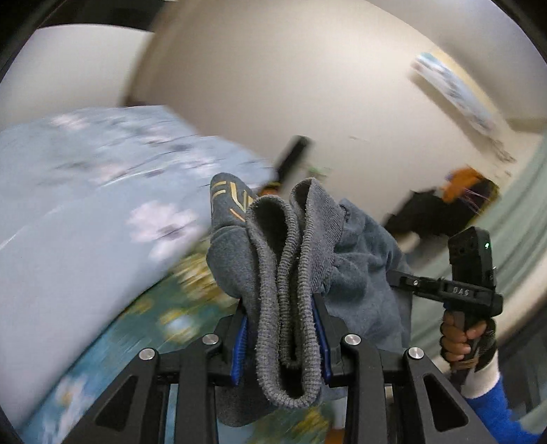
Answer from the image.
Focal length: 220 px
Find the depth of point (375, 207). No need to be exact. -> 74 in, roughly.
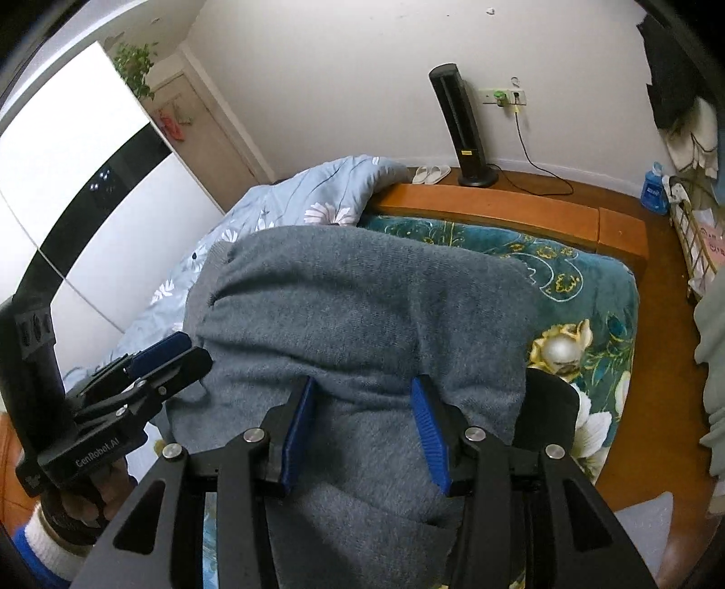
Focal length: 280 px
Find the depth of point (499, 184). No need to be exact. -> 51 in, roughly.
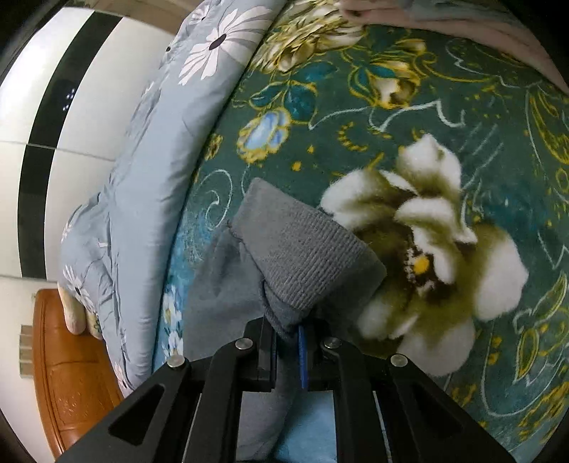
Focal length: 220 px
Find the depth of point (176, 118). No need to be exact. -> 11 in, roughly.
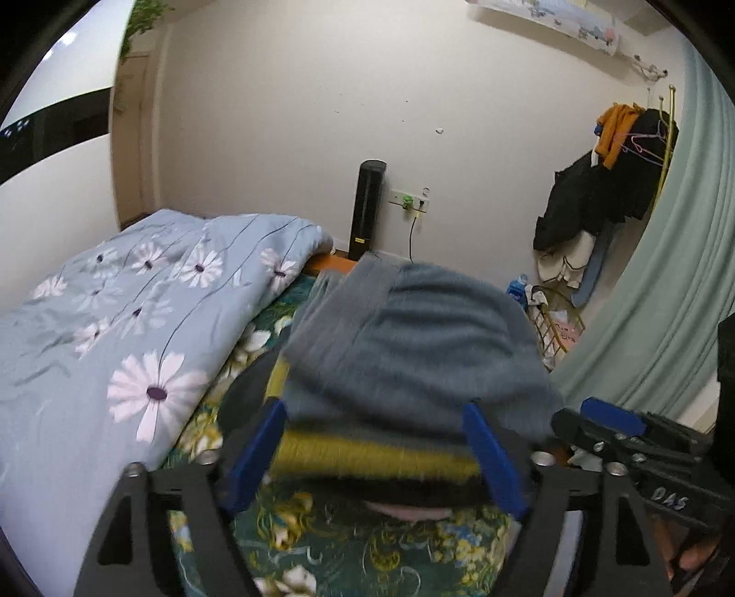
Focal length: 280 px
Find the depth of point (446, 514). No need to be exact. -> 14 in, roughly.
